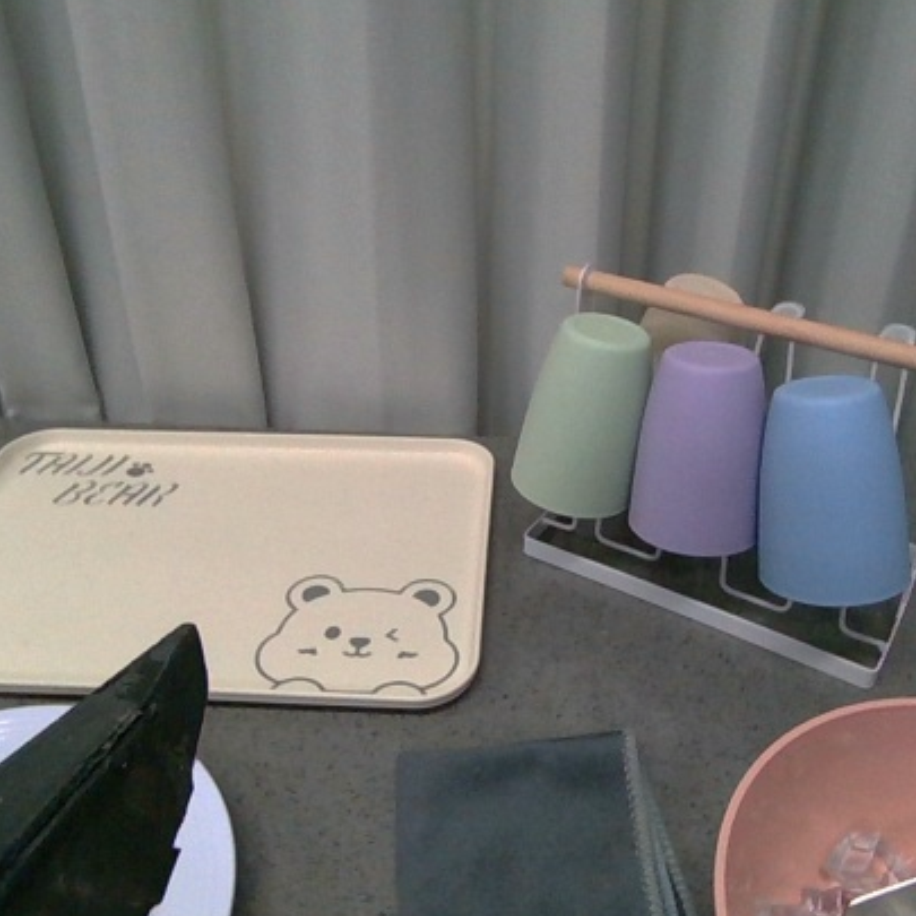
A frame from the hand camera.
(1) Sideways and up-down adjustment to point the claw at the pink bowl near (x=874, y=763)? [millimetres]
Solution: 150 to the right, 225 down
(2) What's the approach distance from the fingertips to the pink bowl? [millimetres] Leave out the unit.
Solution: 176
